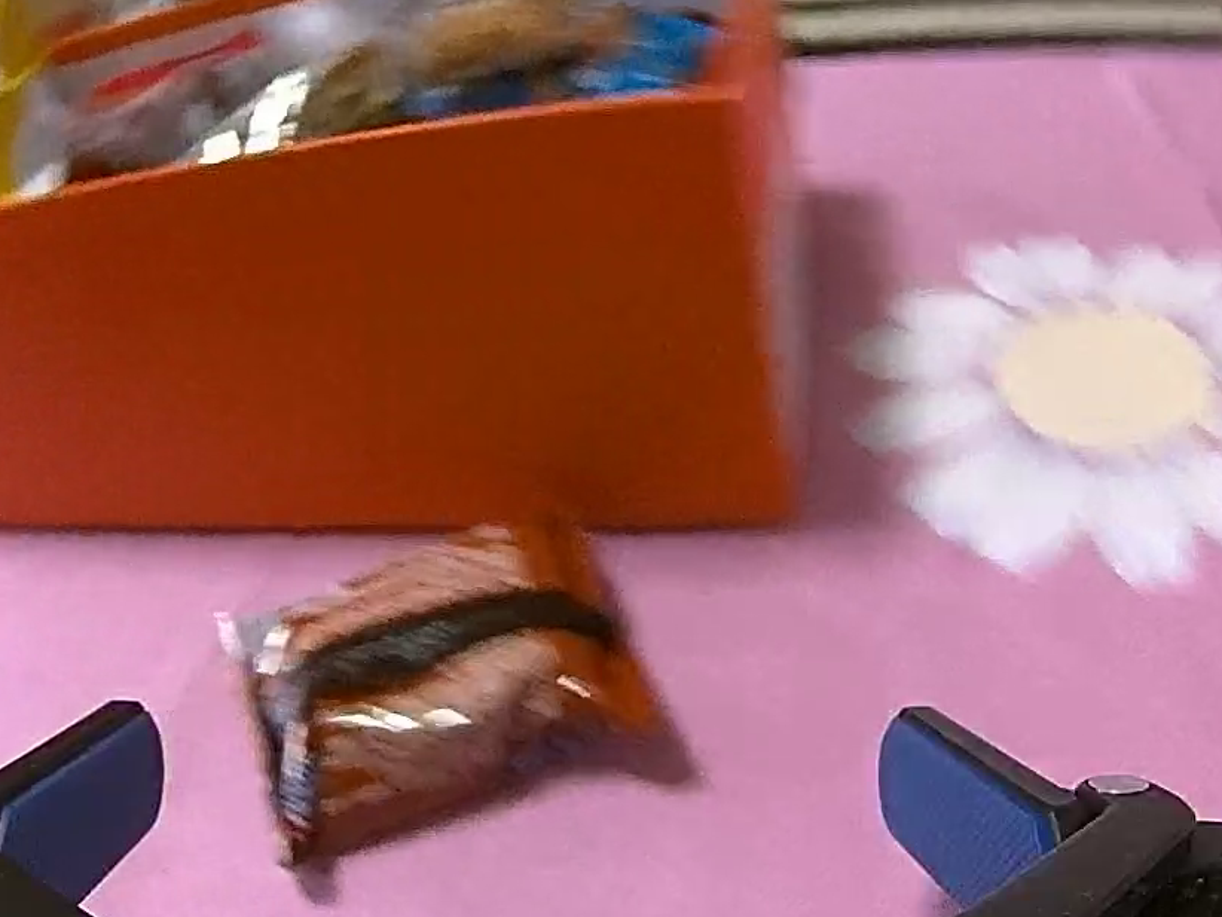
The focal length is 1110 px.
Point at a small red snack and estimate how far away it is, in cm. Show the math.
Location: (419, 685)
Edges: (261, 743), (615, 615)
Span in pixels = √((615 - 261)² + (743 - 615)²) = 376 px
Actual span ≈ 7.2 cm
Distance from the camera = focal length × actual span / span in pixels = 1110 × 7.2 / 376 = 21.3 cm
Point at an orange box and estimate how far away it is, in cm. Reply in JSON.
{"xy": [552, 309], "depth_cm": 21.5}
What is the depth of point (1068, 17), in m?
1.303
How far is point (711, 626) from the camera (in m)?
0.226
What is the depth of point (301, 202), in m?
0.209
